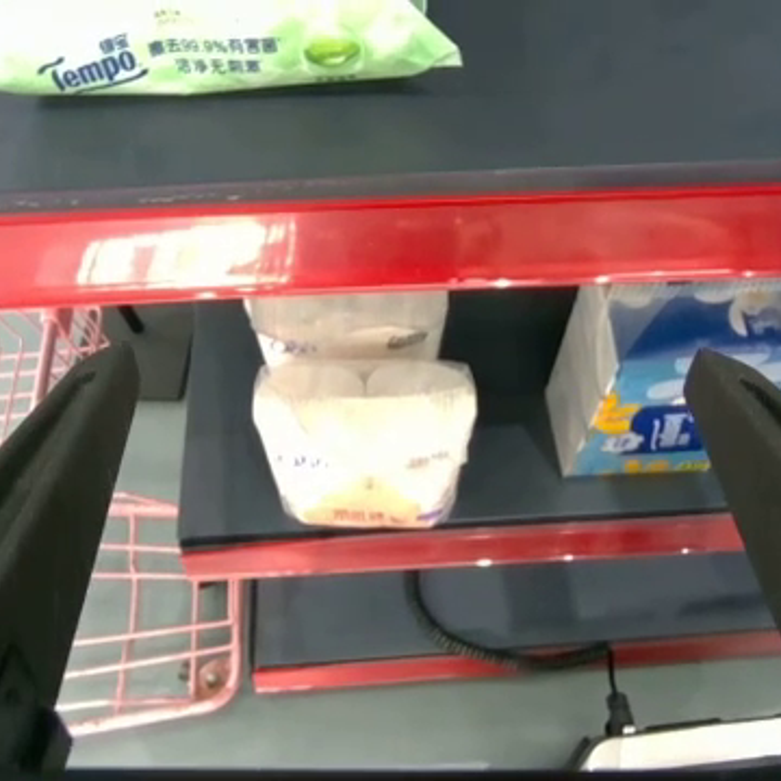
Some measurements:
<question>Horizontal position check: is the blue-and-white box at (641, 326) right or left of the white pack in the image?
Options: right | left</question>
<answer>right</answer>
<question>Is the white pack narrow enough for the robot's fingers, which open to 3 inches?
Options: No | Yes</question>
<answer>No</answer>
